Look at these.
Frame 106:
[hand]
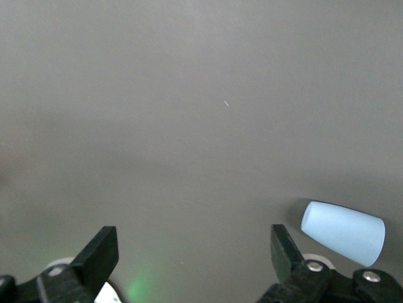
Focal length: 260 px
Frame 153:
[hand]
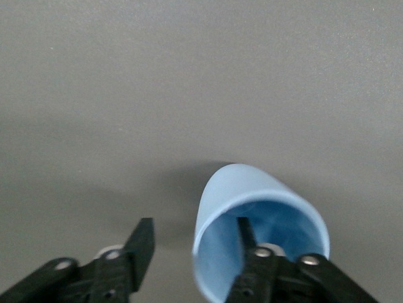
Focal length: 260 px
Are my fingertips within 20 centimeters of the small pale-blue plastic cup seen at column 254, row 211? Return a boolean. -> True
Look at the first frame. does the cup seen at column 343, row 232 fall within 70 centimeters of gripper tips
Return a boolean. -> True
